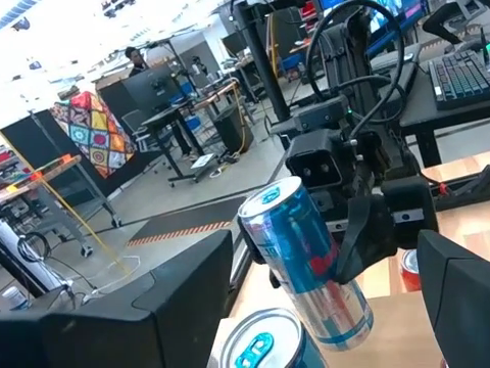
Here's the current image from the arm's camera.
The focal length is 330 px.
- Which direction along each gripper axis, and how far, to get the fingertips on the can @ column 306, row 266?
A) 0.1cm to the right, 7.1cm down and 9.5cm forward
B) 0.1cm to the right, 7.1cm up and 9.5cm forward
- A
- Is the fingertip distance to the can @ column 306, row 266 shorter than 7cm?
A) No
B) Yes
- A
